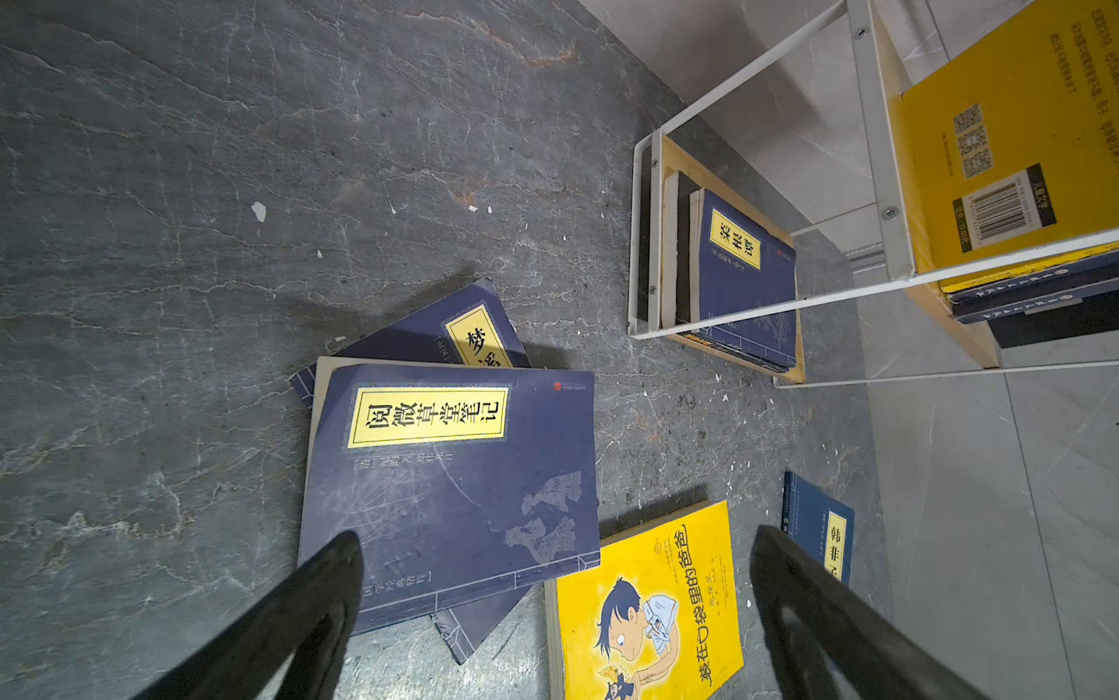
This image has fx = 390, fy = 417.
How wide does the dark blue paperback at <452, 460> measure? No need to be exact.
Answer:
About 0.18 m.
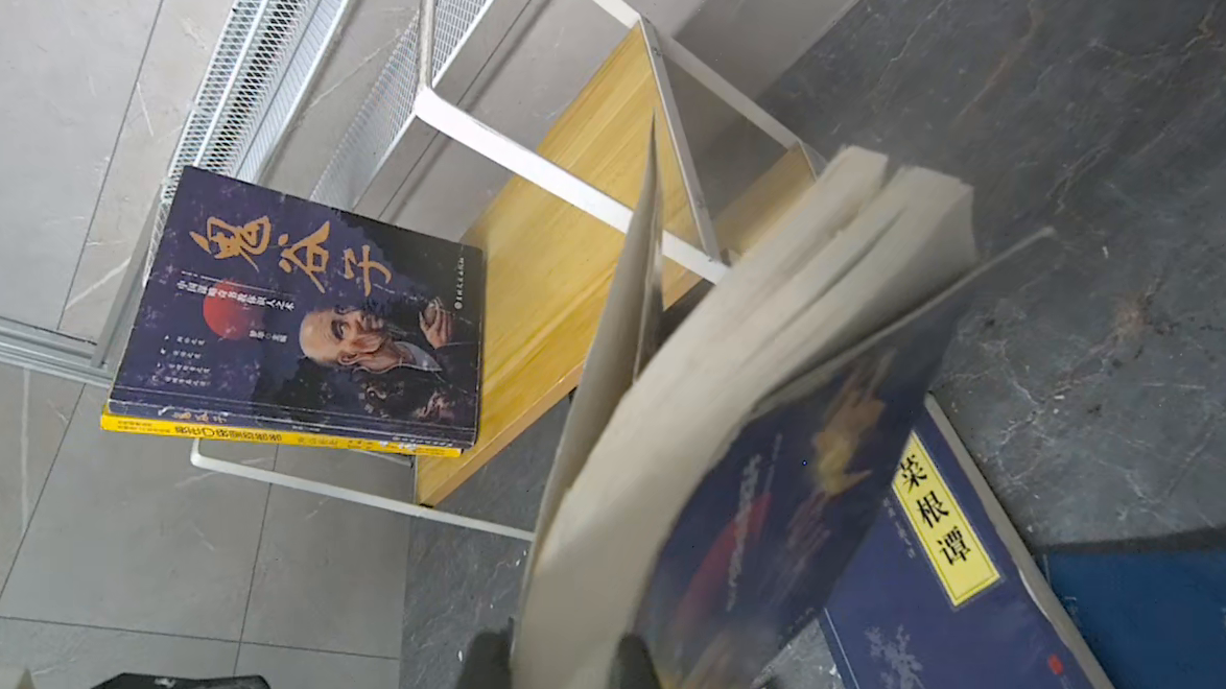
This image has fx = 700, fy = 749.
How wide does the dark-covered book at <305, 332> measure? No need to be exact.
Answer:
About 0.21 m.
